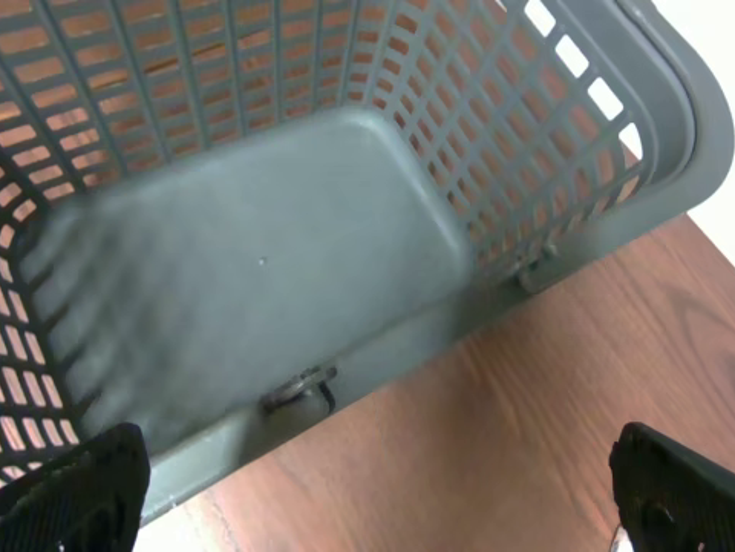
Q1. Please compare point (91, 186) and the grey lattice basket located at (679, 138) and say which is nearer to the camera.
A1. The grey lattice basket located at (679, 138)

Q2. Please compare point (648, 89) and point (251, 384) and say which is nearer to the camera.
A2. Point (648, 89)

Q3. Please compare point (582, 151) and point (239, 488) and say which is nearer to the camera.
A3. Point (582, 151)

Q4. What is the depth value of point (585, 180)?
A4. 325 mm

